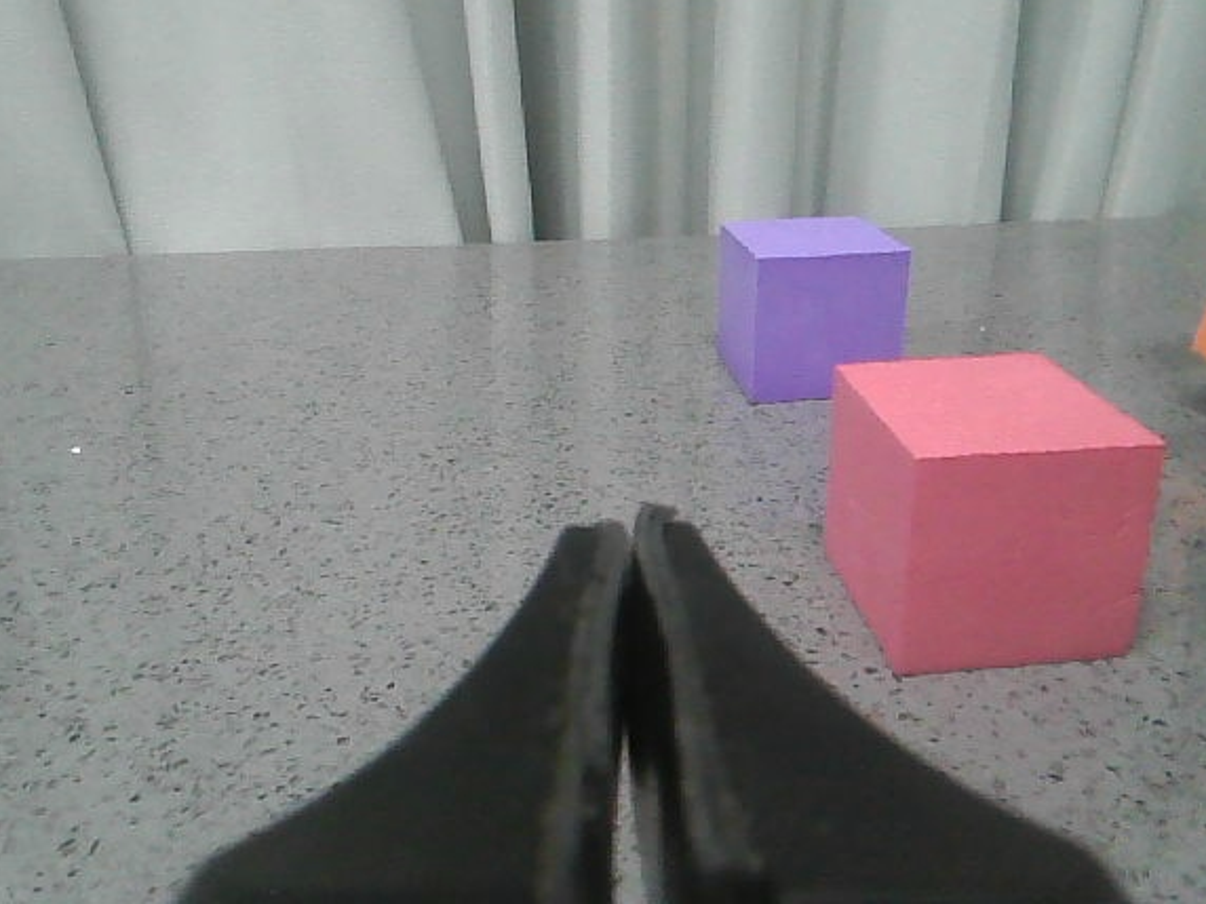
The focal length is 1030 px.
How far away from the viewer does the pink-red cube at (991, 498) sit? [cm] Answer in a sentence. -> The distance from the camera to the pink-red cube at (991, 498) is 23.7 centimeters.
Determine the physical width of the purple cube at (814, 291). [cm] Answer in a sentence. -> For the purple cube at (814, 291), the width is 7.9 centimeters.
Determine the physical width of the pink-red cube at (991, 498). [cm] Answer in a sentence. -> The width across the pink-red cube at (991, 498) works out to 8.4 centimeters.
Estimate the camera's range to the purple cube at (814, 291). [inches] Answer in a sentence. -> The distance from the camera to the purple cube at (814, 291) is 15.5 inches.
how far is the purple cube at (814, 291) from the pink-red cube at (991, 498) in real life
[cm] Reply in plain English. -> Straight-line distance, the pink-red cube at (991, 498) to the purple cube at (814, 291): 16.7 centimeters.
